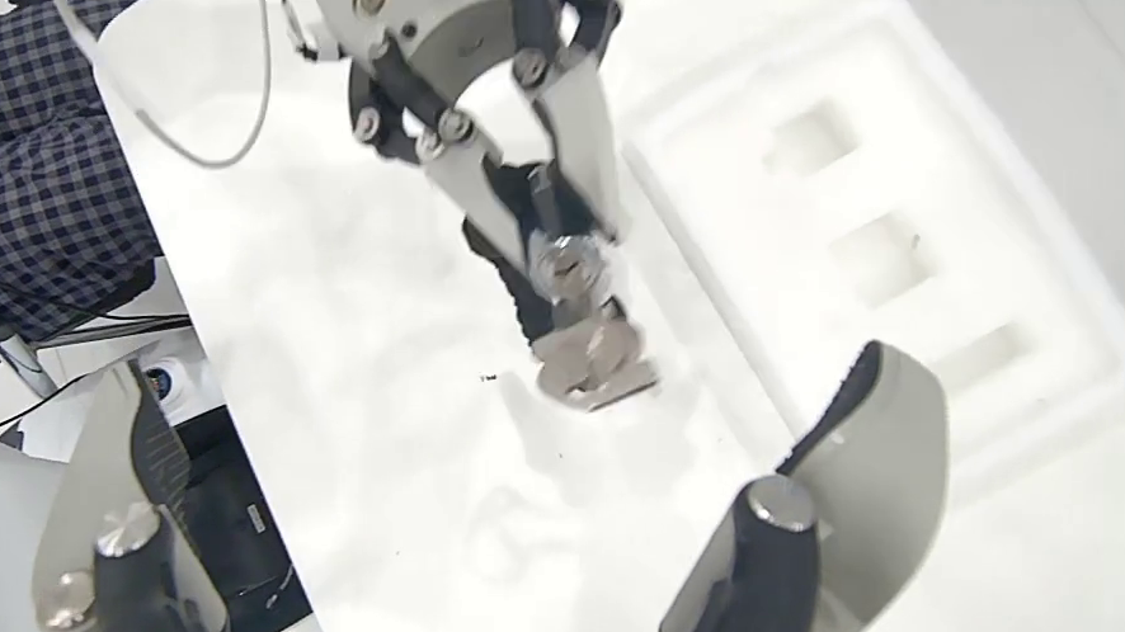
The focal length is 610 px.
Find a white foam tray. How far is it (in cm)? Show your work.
Position in the image: (834, 182)
Endpoints: (740, 348), (1028, 164)
Size in pixels = sqrt((1028 - 740)**2 + (348 - 164)**2) = 342 px
Physical size ~ 21.5 cm
Depth = focal length * physical size / size in pixels = 610 * 21.5 / 342 = 38.3 cm
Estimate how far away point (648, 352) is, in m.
0.441
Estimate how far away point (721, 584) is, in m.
0.076
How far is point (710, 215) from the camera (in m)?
0.412
